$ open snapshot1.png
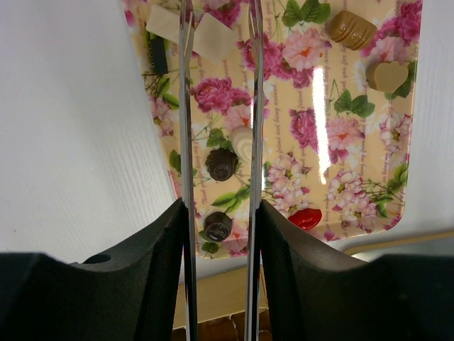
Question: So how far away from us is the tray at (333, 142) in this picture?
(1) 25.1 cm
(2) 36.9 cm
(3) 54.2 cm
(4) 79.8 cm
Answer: 1

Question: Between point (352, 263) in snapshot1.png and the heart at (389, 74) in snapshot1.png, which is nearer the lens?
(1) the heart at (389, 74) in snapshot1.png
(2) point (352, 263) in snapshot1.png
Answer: 2

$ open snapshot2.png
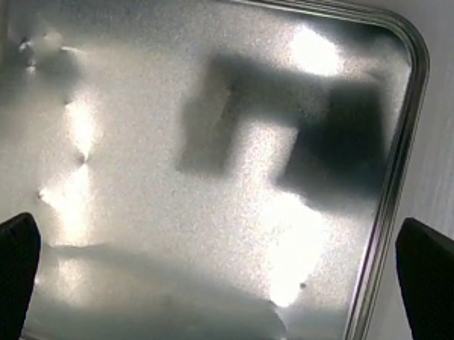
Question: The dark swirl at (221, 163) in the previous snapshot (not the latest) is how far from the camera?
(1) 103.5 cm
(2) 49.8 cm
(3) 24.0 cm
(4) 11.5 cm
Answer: 3

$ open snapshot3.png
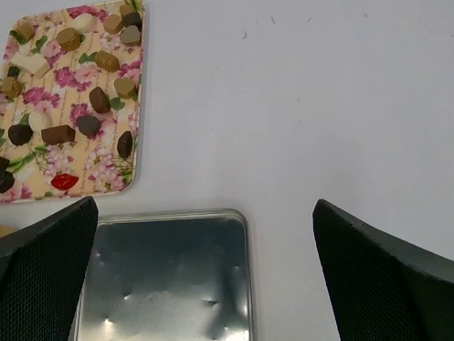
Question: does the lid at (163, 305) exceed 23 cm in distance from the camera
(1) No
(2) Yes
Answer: 2

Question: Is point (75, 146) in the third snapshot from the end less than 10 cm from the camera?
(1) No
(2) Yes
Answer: 1

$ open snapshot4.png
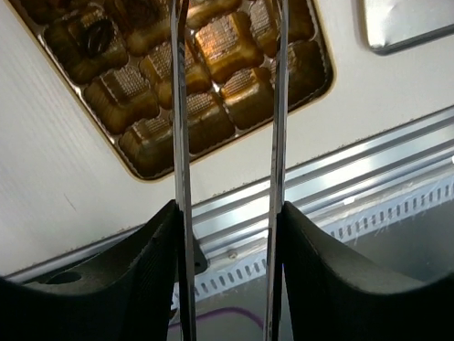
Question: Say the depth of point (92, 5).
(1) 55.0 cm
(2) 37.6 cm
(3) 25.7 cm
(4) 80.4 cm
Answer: 3

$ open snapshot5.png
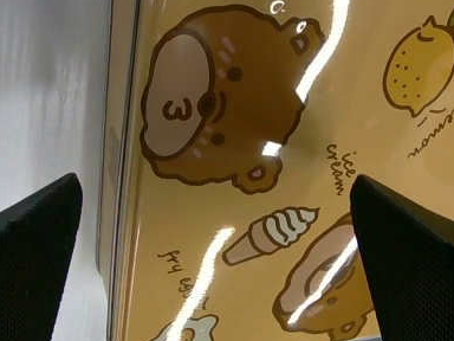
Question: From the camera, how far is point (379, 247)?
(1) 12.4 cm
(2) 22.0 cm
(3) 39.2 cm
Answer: 1

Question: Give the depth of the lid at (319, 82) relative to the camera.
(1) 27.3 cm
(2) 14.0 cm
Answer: 2

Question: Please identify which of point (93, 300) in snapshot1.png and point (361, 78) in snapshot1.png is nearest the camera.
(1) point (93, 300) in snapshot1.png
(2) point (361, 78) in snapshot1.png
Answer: 1

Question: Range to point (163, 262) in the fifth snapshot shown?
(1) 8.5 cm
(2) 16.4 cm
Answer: 2

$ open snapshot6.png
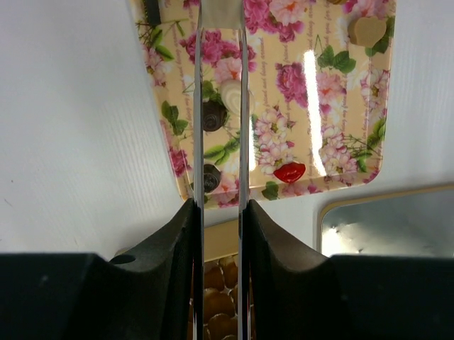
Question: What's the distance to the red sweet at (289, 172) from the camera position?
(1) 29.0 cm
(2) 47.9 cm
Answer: 1

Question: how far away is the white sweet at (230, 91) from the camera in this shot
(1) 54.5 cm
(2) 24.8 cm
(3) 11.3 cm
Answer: 2

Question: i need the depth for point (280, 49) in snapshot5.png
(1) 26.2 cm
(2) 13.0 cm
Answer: 2

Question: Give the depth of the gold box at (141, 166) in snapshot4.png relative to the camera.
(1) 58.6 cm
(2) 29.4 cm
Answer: 2

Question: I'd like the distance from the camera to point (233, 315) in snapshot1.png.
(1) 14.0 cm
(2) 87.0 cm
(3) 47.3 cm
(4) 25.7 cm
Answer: 4

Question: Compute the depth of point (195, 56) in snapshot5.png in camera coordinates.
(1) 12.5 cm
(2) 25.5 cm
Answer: 1

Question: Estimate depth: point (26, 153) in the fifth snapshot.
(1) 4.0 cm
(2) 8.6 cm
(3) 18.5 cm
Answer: 3

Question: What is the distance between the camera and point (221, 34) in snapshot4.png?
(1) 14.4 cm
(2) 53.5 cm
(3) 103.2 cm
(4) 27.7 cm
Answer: 4

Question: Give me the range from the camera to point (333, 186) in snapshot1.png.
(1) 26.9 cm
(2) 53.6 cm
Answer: 1

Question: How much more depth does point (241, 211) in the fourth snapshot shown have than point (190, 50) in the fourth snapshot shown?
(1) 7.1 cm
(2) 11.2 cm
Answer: 2

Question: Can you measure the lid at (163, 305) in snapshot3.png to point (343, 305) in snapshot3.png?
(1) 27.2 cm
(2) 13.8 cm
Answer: 1

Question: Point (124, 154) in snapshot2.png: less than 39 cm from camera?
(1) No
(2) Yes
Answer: 2

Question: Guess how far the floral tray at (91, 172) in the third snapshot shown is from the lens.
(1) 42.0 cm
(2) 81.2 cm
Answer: 1

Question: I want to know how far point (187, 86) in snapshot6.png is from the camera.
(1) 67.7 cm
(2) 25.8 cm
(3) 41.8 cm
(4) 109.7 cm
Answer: 2

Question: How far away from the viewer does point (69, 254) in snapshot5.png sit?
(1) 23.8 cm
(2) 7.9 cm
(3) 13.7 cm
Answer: 3

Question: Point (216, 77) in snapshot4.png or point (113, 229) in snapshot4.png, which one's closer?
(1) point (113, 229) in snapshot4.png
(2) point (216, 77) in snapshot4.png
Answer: 2

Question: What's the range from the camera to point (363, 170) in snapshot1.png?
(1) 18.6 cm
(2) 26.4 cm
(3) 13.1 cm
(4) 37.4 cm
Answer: 2

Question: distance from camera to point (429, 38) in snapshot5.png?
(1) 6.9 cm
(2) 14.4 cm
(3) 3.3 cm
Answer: 2

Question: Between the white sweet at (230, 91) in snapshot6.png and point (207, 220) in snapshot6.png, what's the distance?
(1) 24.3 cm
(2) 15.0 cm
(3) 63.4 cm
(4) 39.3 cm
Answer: 2

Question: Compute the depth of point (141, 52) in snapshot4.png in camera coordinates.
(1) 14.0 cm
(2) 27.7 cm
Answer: 2

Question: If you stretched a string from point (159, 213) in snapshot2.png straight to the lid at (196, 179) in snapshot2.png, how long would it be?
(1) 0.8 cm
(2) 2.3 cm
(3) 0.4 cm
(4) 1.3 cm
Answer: 2

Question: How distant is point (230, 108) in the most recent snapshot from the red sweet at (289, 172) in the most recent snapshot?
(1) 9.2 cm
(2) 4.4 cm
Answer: 1

